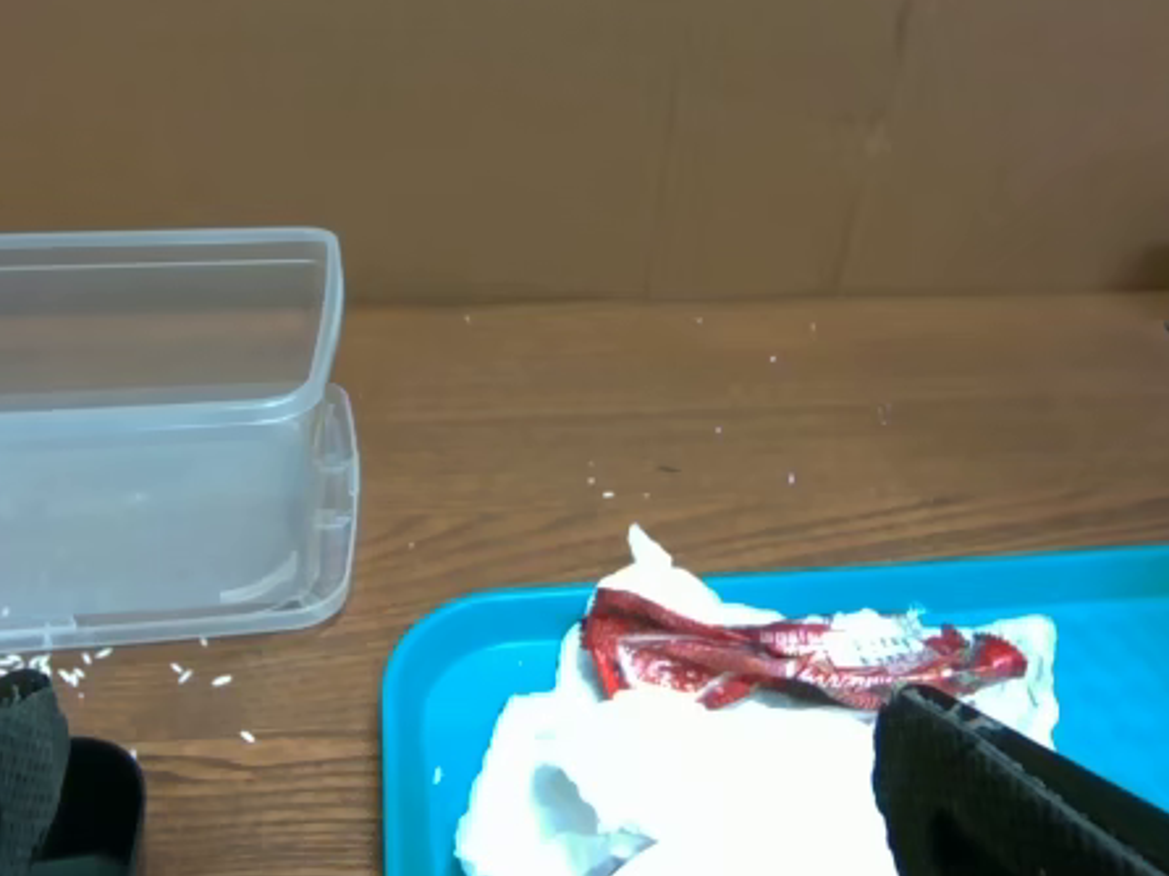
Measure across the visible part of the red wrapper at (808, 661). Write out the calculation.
Physical size ≈ 13.5 cm
Edge pixels: (584, 640), (1001, 680)
Size in pixels = √((1001 − 584)² + (680 − 640)²) = 419 px
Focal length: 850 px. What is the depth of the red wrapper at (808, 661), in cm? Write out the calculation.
Depth = focal length × physical size ÷ size in pixels = 850 × 13.5 ÷ 419 = 27.4 cm
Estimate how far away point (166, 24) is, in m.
0.51
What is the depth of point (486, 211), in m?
0.59
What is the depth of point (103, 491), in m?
0.30
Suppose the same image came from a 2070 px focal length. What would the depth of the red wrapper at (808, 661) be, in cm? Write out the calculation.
Depth = focal length × physical size ÷ size in pixels = 2070 × 13.5 ÷ 419 = 66.7 cm
